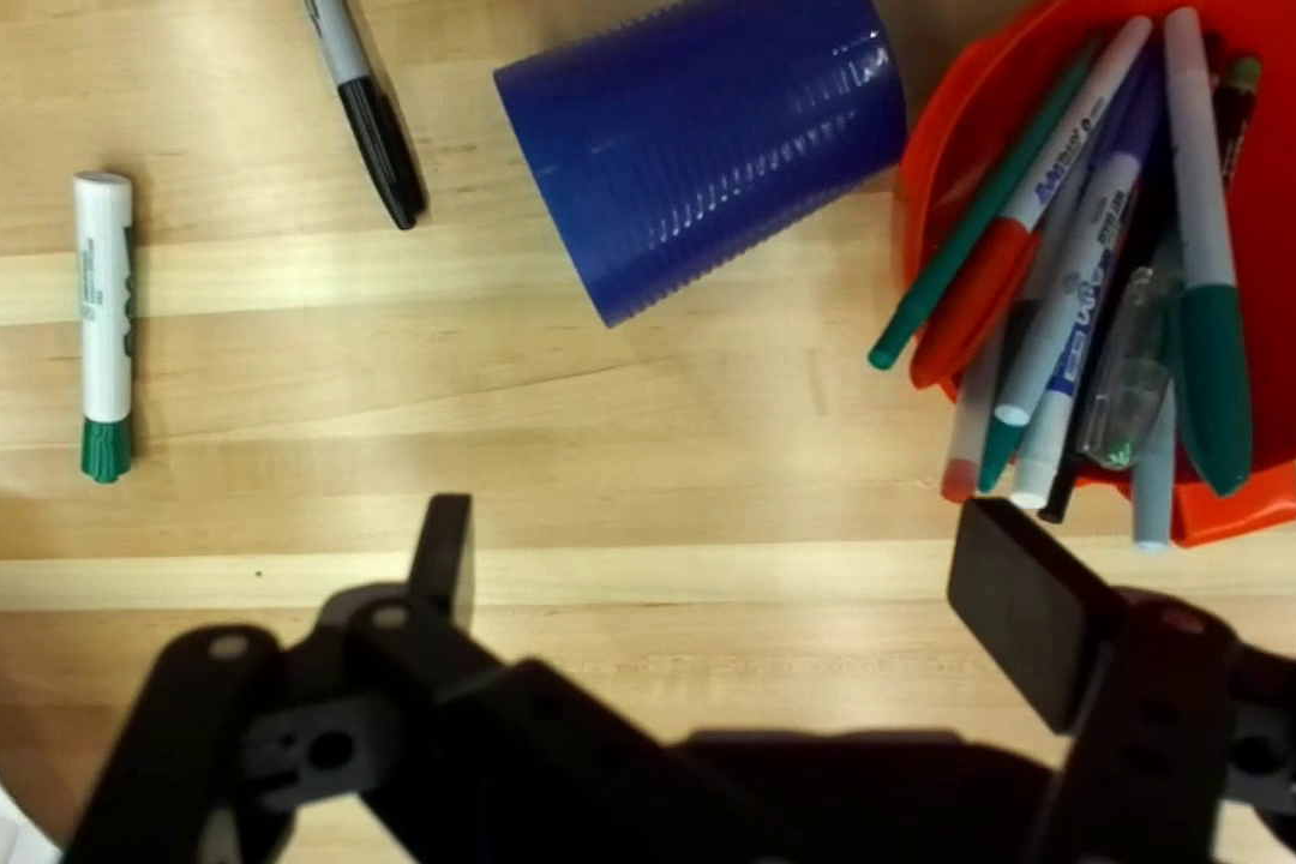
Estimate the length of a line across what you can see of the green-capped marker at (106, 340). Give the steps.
Real span ≈ 11.8 cm
Opposite edges: (102, 171), (111, 482)
Span in pixels = √((111 - 102)² + (482 - 171)²) = 311 px
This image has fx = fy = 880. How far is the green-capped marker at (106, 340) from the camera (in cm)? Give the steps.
Distance = focal length × real span / span in pixels = 880 × 11.8 / 311 = 33.4 cm
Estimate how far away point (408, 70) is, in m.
0.293
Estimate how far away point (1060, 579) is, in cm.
12.8
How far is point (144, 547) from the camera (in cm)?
37.2
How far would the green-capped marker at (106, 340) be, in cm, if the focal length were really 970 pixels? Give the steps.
Distance = focal length × real span / span in pixels = 970 × 11.8 / 311 = 36.8 cm
